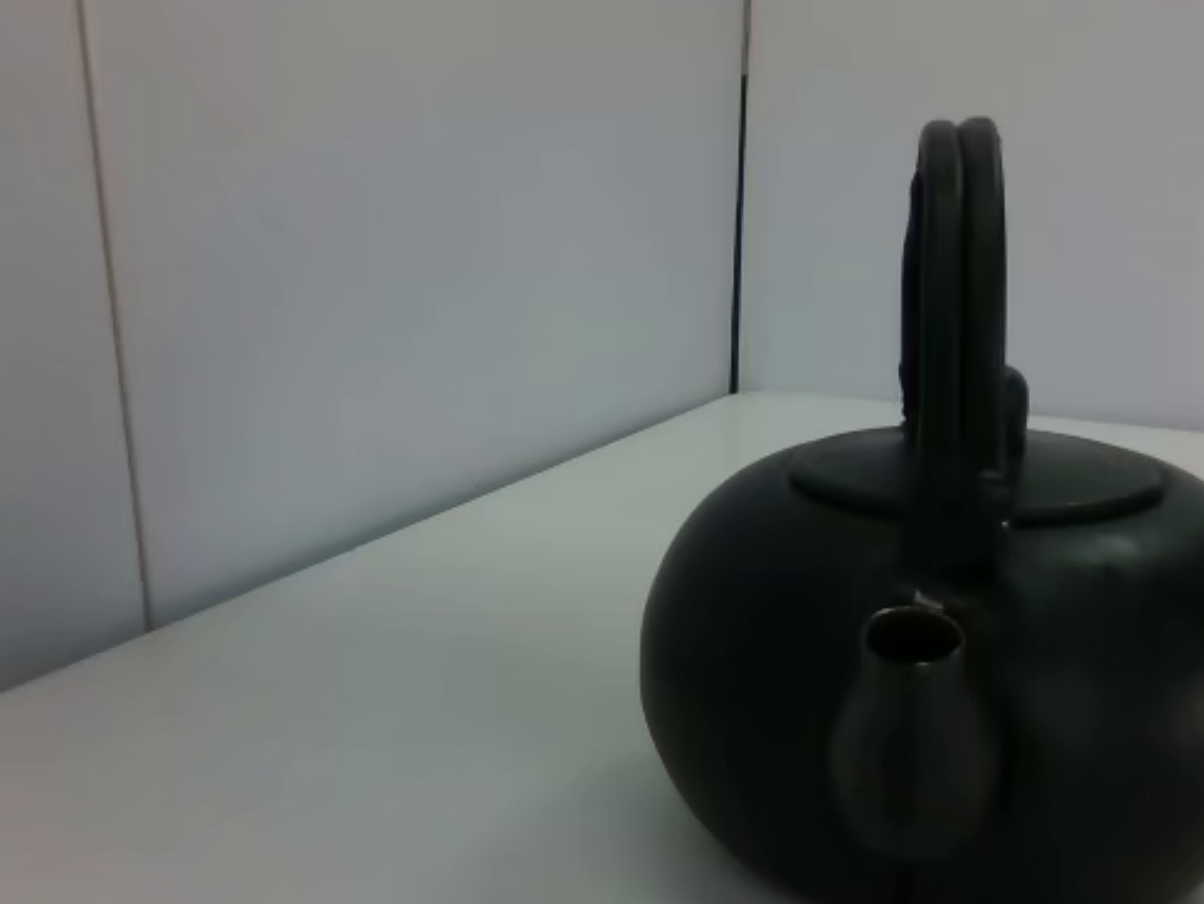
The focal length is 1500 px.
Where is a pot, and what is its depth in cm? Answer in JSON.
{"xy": [988, 708], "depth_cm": 27.0}
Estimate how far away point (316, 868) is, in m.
0.347
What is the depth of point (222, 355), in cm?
51.2
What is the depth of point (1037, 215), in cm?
70.0
